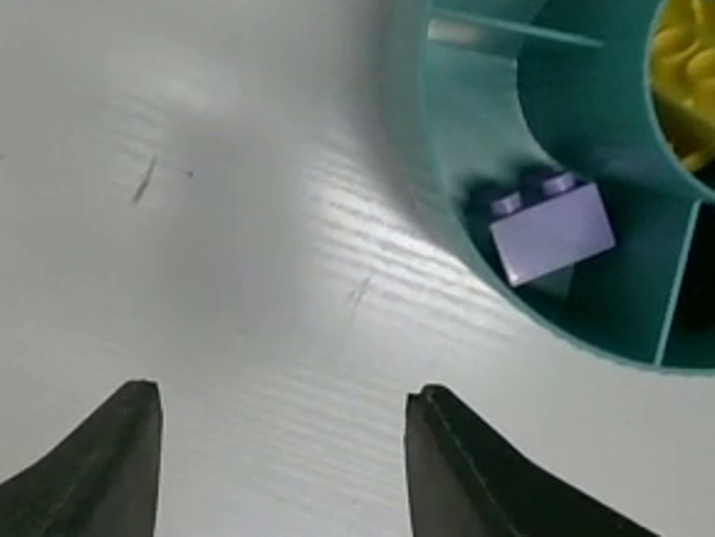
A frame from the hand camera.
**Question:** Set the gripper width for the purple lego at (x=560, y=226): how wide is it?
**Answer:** Approximately 1.3 in.

